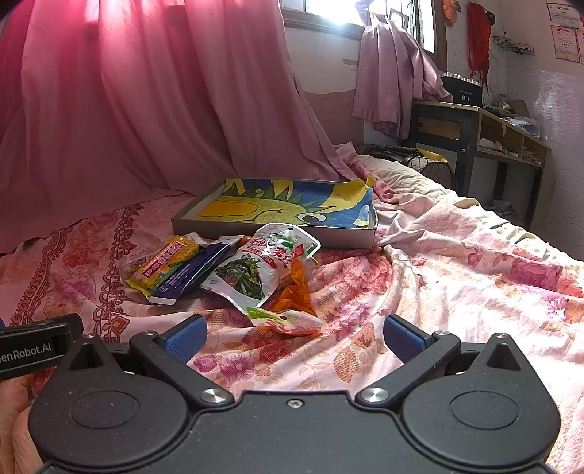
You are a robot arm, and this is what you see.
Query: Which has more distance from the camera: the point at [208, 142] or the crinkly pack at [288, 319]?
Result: point at [208, 142]
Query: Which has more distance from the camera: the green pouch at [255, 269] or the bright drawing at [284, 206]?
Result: bright drawing
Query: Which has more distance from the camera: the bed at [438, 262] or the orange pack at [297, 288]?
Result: bed
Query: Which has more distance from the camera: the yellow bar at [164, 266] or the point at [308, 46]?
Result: point at [308, 46]
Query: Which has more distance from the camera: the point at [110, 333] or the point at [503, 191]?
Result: point at [503, 191]
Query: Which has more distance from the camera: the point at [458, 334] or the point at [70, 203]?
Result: point at [70, 203]
